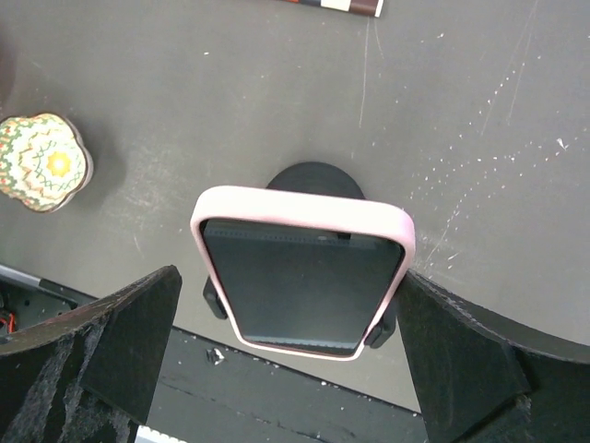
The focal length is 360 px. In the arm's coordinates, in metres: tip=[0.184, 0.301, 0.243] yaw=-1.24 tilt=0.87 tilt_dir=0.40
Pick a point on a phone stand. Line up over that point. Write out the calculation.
Phone stand: pixel (308, 177)
Spot straight below the gripper: (285, 273)
Error right in the image ≈ 0.003 m
Error up in the image ≈ 0.067 m
Image right, in the arm's axes = (cos(yaw), sin(yaw)) = (cos(-1.24), sin(-1.24)) = (0.325, -0.946)
Image up, in the arm's axes = (-sin(yaw), cos(yaw)) = (0.946, 0.325)
Move = error right * image right + error up * image up = 0.003 * (0.325, -0.946) + 0.067 * (0.946, 0.325) = (0.064, 0.019) m
New position = tip + move = (0.184, 0.301) + (0.064, 0.019) = (0.248, 0.320) m
Distance to move = sqrt(0.064^2 + 0.019^2) = 0.067 m
Lined up already (within 0.02 m)? 0.067 >= 0.02, so no
